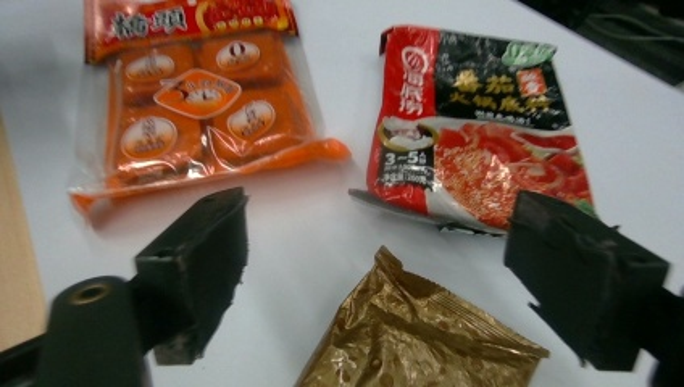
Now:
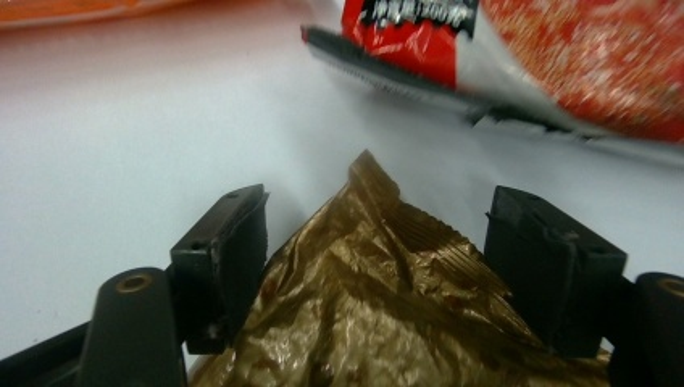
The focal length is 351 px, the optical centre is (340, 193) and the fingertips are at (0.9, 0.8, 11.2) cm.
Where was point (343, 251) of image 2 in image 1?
[378, 301]
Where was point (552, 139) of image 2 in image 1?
[478, 237]
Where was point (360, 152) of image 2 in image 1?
[379, 246]
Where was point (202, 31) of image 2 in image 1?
[280, 182]
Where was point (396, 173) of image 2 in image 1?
[400, 259]
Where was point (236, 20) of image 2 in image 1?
[298, 174]
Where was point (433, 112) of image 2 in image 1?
[417, 224]
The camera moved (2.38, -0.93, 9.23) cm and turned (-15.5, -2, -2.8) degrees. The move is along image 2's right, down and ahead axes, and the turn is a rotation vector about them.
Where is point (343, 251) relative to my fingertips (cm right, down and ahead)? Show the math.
Match in image 1: (378, 301)
Lens distortion: small
Corrected for the turn = (378, 301) rotated by (15.5, 2, 2.8) degrees = (386, 205)
Parallax in y = 205 - 251 = -46 px
Pixels from centre = 205 - 193 = 12 px
Depth = (focal length * move down - pixels from centre * move ahead) / parallax = (351 * (-0.93) - 12 * 9.23) / (-46) = (-326.43 - 110.76) / (-46) = -437.19 / (-46) = 9.5 cm
Right of the camera = (x - centre x) * depth / focal length = (343 - 340) * 9.5 / 351 = 0.1 cm
Down from the camera = (y - centre y) * depth / focal length = (251 - 193) * 9.5 / 351 = 1.6 cm
From the fingertips = (right, down, depth) - fingertips = (0.1, 1.6, 9.5) - (0.9, 0.8, 11.2) = (-0.8, 0.8, -1.7) cm
Is that point where the fingertips would close? yes
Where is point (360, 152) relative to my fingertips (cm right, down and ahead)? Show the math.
Match in image 1: (379, 246)
Lens distortion: small
Corrected for the turn = (379, 246) rotated by (15.5, 2, 2.8) degrees = (391, 153)
Parallax in x = 391 - 360 = 31 px
Pixels from centre = 391 - 340 = 51 px
Depth = (focal length * move right - pixels from centre * move ahead) / parallax = (351 * 2.38 - 51 * 9.23) / 31 = (835.38 - 470.73) / 31 = 364.65 / 31 = 11.8 cm
Right of the camera = (x - centre x) * depth / focal length = (360 - 340) * 11.8 / 351 = 0.7 cm
Down from the camera = (y - centre y) * depth / focal length = (152 - 193) * 11.8 / 351 = -1.4 cm
From the fingertips = (right, down, depth) - fingertips = (0.7, -1.4, 11.8) - (0.9, 0.8, 11.2) = (-0.2, -2.2, 0.6) cm
Is that point where the fingertips would close? no
